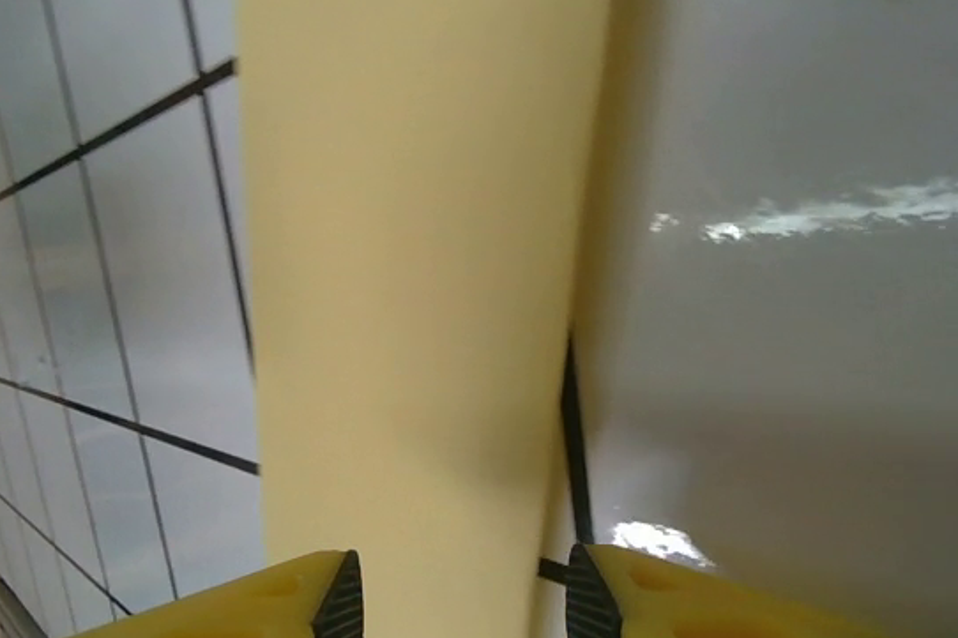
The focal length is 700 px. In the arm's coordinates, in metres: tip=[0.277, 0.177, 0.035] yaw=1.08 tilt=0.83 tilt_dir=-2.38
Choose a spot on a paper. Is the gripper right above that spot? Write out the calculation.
Paper: at (416, 248)
Going straight down, the gripper lands at: (579, 517)
Offset right in the image ≈ -0.035 m
Offset up in the image ≈ 0.040 m
Image right, in the arm's axes = (cos(yaw), sin(yaw)) = (cos(1.08), sin(1.08)) = (0.471, 0.882)
Image up, in the arm's axes = (-sin(yaw), cos(yaw)) = (-0.882, 0.471)
Move = offset right × image right + offset up × image up = -0.035 × (0.471, 0.882) + 0.040 × (-0.882, 0.471) = (-0.052, -0.012) m
Target = tip + move = (0.277, 0.177) + (-0.052, -0.012) = (0.225, 0.165) m
Distance to move = √((-0.052)² + (-0.012)²) = 0.053 m
Lined up (within 0.02 m)? 0.053 ≥ 0.02, so no
